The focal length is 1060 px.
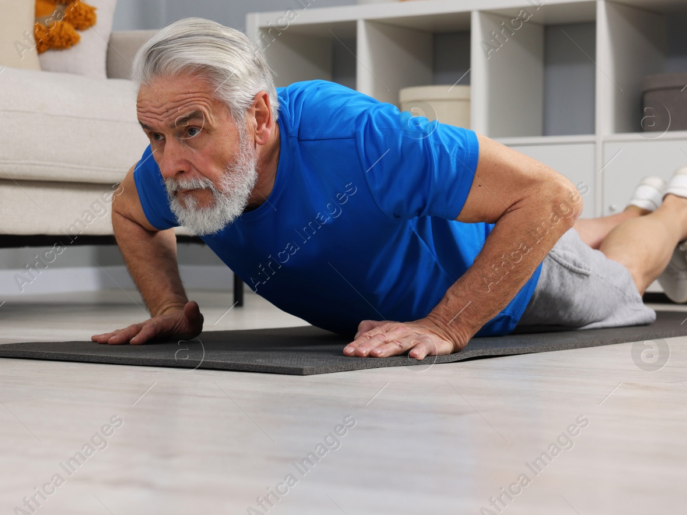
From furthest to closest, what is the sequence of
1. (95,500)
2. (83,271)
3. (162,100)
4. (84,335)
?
1. (83,271)
2. (84,335)
3. (162,100)
4. (95,500)

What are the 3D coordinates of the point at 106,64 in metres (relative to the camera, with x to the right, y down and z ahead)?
(-0.72, -0.59, 3.18)

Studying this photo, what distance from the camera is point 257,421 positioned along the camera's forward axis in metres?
0.92

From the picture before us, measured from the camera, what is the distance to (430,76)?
3.76 meters

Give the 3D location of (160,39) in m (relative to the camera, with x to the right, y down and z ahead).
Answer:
(-0.23, -0.27, 1.31)

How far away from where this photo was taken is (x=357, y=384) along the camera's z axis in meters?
1.17

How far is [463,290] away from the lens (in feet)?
4.63

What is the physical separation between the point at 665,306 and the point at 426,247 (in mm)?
1613

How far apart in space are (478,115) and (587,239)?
1.14 m

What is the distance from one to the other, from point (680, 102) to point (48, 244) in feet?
5.87

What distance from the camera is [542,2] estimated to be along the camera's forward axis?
10.4ft

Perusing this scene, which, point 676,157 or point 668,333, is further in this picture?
point 676,157

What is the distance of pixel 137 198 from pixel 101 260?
241 cm

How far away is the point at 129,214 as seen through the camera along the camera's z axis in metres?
1.64

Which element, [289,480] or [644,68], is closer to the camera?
[289,480]

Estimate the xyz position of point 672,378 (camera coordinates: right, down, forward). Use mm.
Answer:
(390, 143, 1276)

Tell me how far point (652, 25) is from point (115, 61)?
5.49ft

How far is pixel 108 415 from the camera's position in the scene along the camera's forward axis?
95cm

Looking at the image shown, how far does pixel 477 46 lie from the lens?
322cm

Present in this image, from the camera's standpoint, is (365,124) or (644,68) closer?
(365,124)

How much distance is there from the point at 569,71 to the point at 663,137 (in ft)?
2.09

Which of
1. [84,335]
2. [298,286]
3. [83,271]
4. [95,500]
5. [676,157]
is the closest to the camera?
[95,500]

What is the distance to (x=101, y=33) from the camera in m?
3.13
